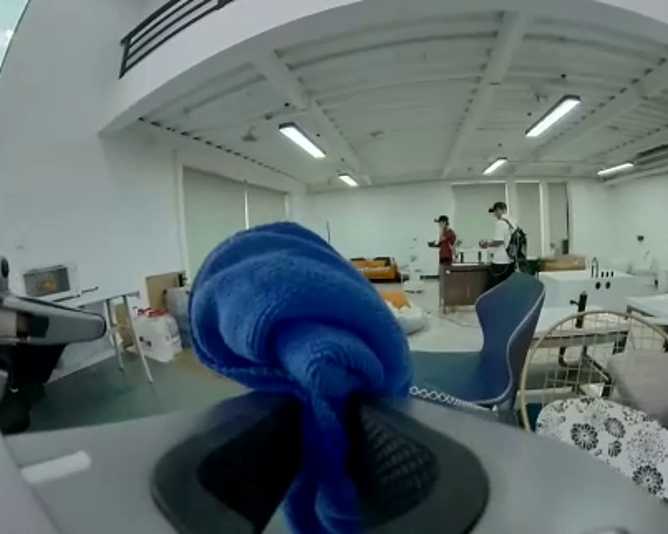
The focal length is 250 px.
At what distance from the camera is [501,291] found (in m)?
0.94

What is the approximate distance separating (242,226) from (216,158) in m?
1.42

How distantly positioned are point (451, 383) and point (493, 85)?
2.68 meters

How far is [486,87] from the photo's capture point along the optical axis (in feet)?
6.52

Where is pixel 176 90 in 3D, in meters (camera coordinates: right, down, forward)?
(-1.330, -1.508, 1.649)

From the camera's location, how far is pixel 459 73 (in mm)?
2020

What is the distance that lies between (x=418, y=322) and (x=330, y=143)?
3110mm

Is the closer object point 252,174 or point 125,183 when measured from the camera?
point 125,183

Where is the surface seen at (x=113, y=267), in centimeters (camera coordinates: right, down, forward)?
(-248.7, 1.1, 227.2)

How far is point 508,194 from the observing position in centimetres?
463.4

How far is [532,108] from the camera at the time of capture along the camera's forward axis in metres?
2.49

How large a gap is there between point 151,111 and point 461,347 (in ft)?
14.73

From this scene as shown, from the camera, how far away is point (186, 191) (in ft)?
11.03

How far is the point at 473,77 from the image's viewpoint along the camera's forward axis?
204.6cm

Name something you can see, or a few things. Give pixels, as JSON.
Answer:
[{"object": "cloth", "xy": [290, 327]}]

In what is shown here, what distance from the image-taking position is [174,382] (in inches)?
68.46

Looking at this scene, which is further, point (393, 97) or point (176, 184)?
point (176, 184)

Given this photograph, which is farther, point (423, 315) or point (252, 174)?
point (252, 174)
